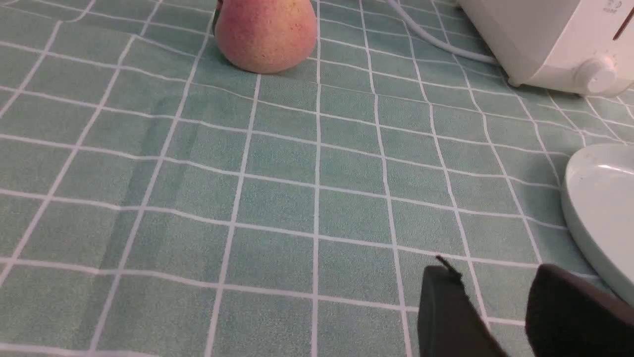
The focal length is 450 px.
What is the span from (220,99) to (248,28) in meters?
0.052

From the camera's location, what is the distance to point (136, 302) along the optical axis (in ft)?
0.671

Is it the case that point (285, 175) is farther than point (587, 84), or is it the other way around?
point (587, 84)

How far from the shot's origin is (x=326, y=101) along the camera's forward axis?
0.346 m

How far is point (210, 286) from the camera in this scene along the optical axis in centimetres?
21.8

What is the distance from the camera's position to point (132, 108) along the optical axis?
11.31 inches

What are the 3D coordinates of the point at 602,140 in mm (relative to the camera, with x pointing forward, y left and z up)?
(402, -253, 40)

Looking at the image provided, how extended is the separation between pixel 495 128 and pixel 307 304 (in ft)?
0.796

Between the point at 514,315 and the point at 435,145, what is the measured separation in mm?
140

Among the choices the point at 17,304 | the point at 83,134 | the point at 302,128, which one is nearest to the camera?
the point at 17,304

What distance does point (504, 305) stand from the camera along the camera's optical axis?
0.253 meters

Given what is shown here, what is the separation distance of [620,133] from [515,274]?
0.809 feet

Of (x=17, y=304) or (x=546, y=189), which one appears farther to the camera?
(x=546, y=189)

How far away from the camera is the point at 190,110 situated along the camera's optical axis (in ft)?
0.977

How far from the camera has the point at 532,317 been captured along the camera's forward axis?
0.111 metres

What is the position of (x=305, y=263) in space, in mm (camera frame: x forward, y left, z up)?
(240, 8, -43)

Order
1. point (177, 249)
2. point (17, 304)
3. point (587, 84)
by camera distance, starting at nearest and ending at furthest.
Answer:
point (17, 304) → point (177, 249) → point (587, 84)

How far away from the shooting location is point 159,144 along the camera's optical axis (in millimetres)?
272

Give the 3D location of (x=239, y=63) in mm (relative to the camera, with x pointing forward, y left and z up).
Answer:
(333, 59, 89)

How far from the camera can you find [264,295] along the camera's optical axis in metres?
0.222

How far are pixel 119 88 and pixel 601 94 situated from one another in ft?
1.386

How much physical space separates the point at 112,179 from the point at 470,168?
24.1cm

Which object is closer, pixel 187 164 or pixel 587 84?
pixel 187 164
